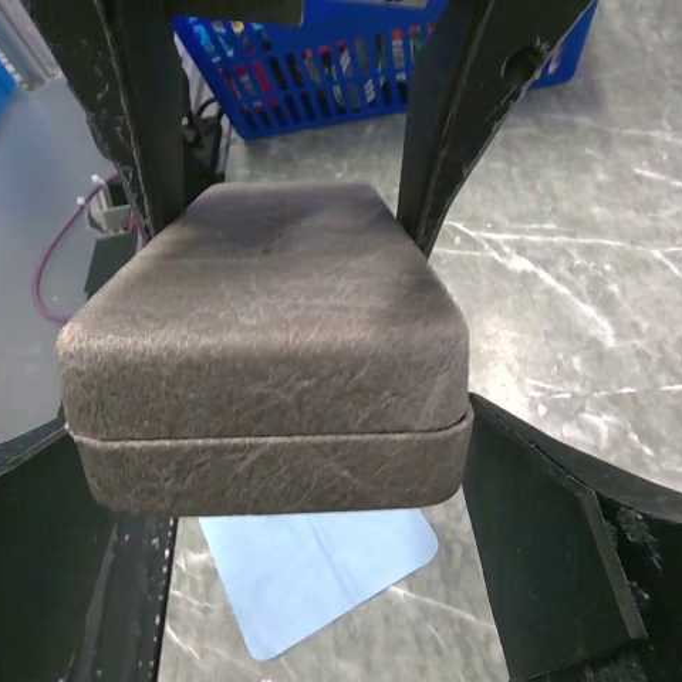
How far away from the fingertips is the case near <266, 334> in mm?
Something like 70 millimetres.
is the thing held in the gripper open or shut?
it's shut.
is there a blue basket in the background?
yes, there's a blue plastic basket at the top of the photo.
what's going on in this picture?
a black gripper is holding a closed brownish-grey case above a grey marbled surface, with a light blue cloth below it and a blue basket in the background.
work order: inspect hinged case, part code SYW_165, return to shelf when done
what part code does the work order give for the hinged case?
the part code is SYW_165.
